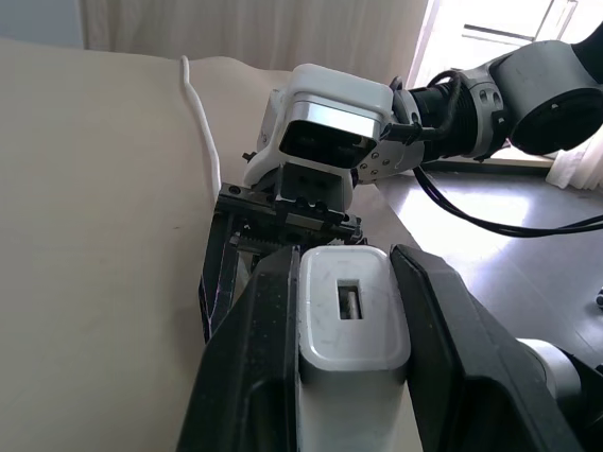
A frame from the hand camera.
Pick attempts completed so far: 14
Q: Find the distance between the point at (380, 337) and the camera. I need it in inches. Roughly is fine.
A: Around 3 inches.
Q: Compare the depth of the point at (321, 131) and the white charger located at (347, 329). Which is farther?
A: The point at (321, 131) is the farther one.
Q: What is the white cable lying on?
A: A plain beige surface.
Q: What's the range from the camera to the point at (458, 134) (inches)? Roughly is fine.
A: Maybe 12 inches.
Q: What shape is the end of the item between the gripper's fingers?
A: It is a rectangle with rounded corners.
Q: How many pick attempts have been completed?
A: 14 pick attempts
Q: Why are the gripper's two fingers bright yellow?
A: They aren't yellow; they're black.
